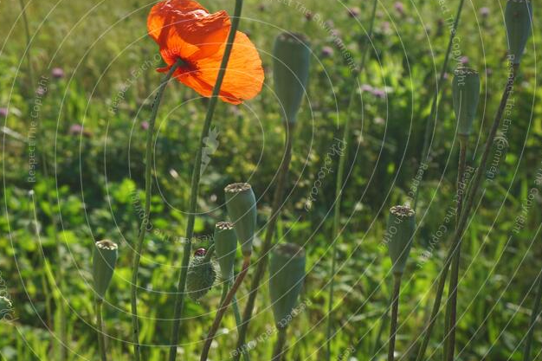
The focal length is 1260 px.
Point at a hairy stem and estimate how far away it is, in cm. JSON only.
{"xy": [193, 210], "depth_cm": 31.5}
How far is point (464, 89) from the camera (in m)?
0.325
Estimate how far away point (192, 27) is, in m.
0.345
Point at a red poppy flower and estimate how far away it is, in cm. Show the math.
Location: (204, 49)
Edge pixels: (153, 6), (258, 93)
Apparent size = √((258 − 153)² + (93 − 6)²) = 136 px
Physical size ≈ 3.8 cm
Distance from the camera = focal length × physical size ÷ apparent size = 1260 × 3.8 ÷ 136 = 35.2 cm
